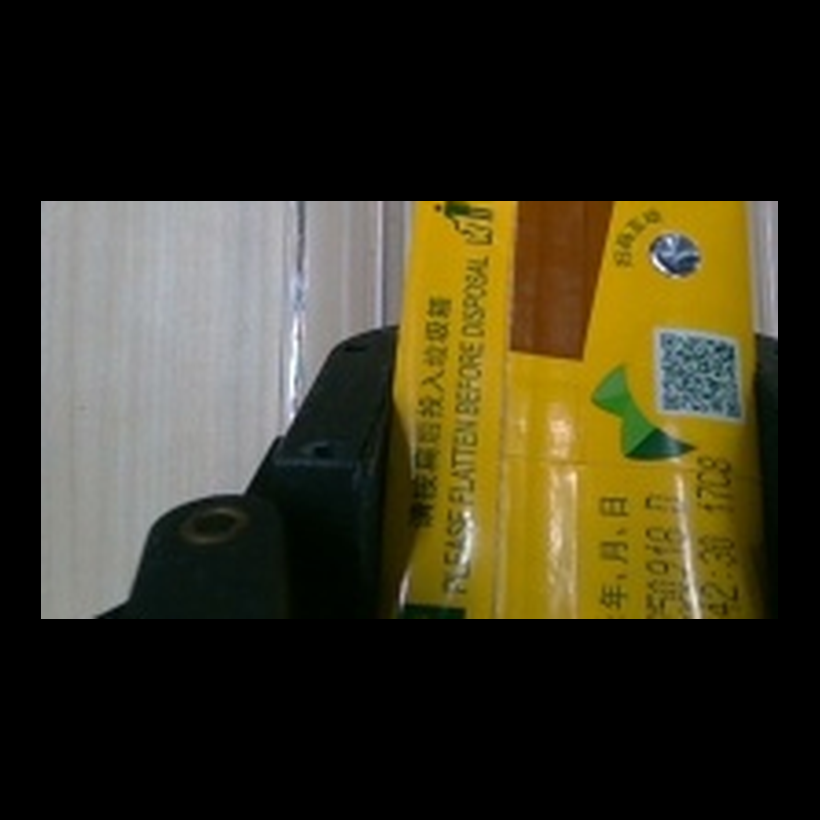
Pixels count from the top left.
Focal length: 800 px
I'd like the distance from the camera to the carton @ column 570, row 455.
approximately 0.072 metres
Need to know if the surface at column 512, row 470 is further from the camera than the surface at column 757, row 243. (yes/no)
no
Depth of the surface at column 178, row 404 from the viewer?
approximately 0.209 metres
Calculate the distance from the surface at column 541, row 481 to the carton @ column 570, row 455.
approximately 0.004 metres
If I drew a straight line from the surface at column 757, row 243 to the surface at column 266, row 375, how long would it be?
approximately 0.130 metres
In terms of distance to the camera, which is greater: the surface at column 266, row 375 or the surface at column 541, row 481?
the surface at column 266, row 375
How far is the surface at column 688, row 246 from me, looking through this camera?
approximately 0.076 metres
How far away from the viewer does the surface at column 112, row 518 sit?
approximately 0.210 metres
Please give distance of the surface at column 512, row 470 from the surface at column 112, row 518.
approximately 0.162 metres
